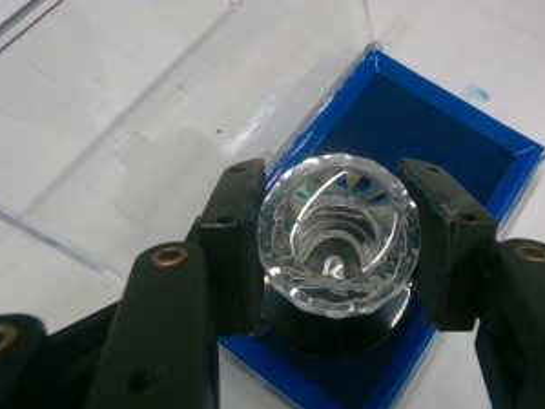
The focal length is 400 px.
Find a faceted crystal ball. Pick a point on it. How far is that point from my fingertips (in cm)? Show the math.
Where the fingertips would meet: pixel (329, 202), depth ≈ 10.8 cm
Faceted crystal ball: pixel (339, 216), depth ≈ 9.4 cm
Ahead = object depth - fingertip depth = 9.4 - 10.8 = -1.4 cm
Right of the fingertips ≈ 0.2 cm
Down from the fingertips ≈ 0.4 cm
Straight-line distance = √(ahead² + right² + down²) = √((-1.4)² + 0.2² + 0.4²) = 1.5 cm
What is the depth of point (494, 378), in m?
0.07
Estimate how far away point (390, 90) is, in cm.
16.5
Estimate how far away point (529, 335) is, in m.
0.06
